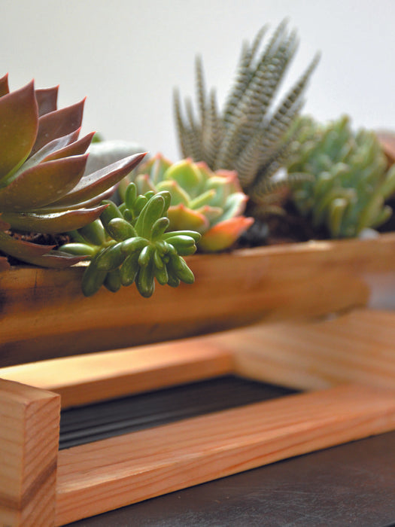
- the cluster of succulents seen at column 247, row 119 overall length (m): 0.097
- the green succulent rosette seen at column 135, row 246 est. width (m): 0.045
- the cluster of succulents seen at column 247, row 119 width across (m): 0.060
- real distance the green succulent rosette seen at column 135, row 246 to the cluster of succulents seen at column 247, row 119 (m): 0.185
